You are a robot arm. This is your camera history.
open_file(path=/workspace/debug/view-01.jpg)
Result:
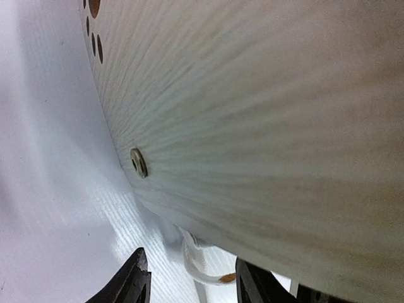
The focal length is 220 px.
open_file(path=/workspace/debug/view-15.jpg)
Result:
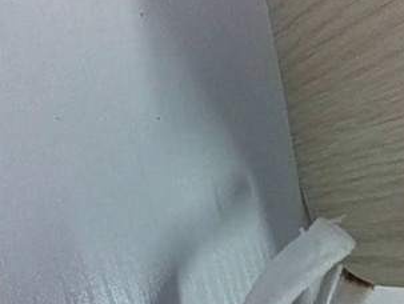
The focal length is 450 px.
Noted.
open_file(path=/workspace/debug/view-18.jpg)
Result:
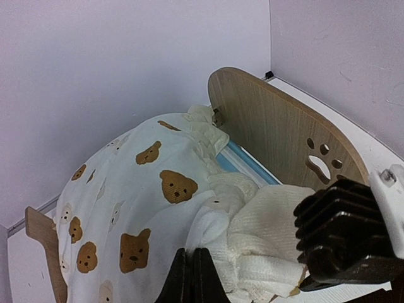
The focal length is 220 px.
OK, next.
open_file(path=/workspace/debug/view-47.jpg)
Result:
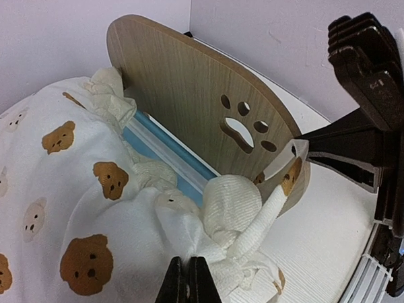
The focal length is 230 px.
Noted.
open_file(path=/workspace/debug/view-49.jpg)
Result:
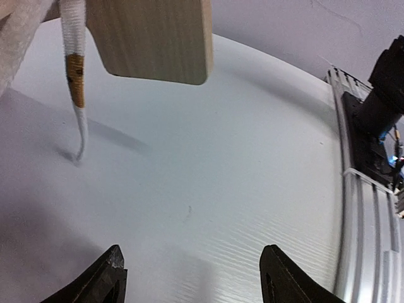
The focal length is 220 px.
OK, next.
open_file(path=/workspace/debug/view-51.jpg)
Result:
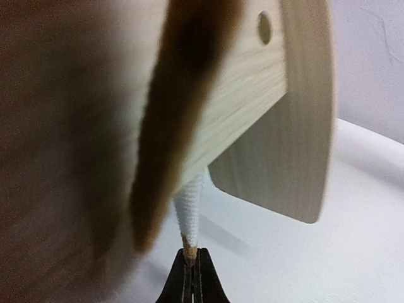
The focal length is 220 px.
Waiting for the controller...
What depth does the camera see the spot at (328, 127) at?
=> around 2.7 inches
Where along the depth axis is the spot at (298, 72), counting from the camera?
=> around 2.6 inches
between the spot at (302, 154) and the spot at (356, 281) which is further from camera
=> the spot at (356, 281)
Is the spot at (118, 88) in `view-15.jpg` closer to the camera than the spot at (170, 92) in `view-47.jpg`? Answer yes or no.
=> yes
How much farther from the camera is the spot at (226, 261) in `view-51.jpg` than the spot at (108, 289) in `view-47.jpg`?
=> 2.1 inches
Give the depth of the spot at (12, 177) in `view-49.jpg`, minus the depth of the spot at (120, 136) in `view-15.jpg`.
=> 1.7 inches
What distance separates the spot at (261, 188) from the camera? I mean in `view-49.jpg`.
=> around 7.6 inches
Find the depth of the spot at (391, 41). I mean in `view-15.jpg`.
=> around 3.5 inches
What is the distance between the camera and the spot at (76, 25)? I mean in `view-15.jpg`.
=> around 4.3 inches
